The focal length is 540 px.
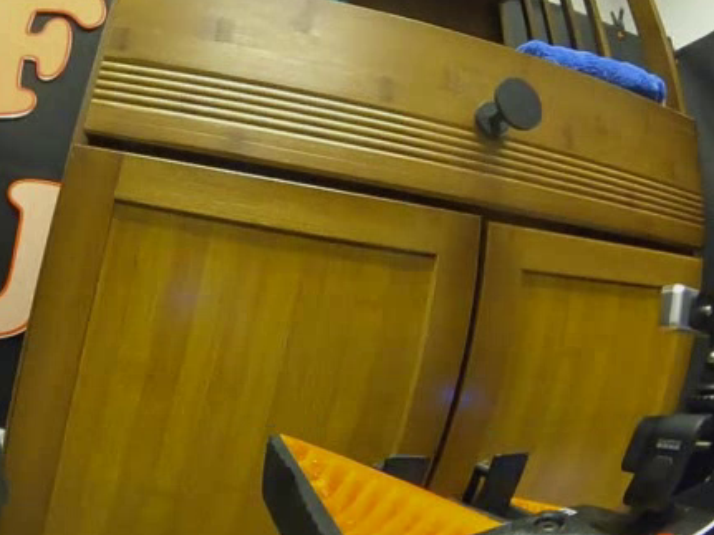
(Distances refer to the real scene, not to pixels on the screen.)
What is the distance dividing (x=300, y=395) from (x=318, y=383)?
0.53 inches

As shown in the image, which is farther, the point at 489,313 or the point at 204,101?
the point at 489,313

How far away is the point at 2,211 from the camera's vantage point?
28.10 inches

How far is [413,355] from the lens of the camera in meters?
0.346

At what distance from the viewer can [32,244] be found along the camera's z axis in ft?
2.404

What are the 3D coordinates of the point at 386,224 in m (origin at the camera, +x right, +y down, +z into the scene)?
(0.019, -0.030, 0.337)

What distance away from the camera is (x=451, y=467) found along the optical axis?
0.357m

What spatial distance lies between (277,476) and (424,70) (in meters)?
0.322

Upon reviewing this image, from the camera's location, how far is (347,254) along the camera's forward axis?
32.9cm

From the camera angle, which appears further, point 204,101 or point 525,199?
point 525,199

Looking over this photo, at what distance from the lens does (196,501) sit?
0.295 meters

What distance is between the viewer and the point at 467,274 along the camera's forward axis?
14.07 inches

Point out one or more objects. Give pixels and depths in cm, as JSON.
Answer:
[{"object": "shoe cabinet", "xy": [211, 375], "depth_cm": 30.0}]

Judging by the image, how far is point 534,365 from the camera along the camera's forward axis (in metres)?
0.376

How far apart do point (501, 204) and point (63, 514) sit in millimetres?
364

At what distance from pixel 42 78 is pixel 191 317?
28.51 inches

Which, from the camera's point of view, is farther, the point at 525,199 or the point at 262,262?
the point at 525,199

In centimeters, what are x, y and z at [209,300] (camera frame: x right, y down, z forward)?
(-8.4, 2.3, 30.0)
